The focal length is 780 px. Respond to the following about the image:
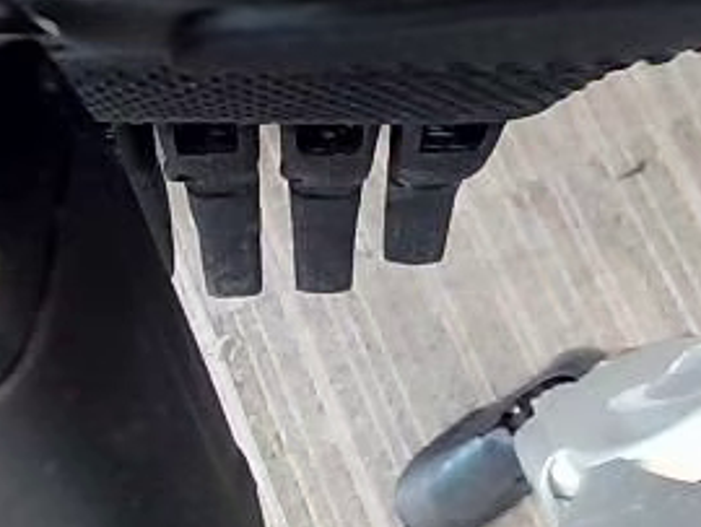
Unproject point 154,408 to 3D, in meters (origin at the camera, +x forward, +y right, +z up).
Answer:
(0.062, -0.016, -0.012)

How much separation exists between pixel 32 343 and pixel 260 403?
56.2 cm

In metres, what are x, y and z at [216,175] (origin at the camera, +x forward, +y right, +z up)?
(0.138, -0.024, 0.016)

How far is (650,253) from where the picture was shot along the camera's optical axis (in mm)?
619

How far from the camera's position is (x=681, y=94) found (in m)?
0.641

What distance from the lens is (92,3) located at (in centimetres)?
5.8

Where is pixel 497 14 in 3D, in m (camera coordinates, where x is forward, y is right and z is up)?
(0.065, 0.012, 0.021)

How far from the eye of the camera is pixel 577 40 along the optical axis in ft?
0.235

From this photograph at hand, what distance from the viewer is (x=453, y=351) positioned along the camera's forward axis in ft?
1.987

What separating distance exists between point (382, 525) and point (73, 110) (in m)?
0.565

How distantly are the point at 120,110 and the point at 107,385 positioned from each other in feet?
0.125

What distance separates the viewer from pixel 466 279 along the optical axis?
614 mm

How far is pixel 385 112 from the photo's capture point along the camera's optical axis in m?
0.106

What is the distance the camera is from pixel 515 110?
0.105 metres

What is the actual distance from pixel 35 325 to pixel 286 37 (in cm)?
3.3

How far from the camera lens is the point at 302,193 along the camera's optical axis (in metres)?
0.131
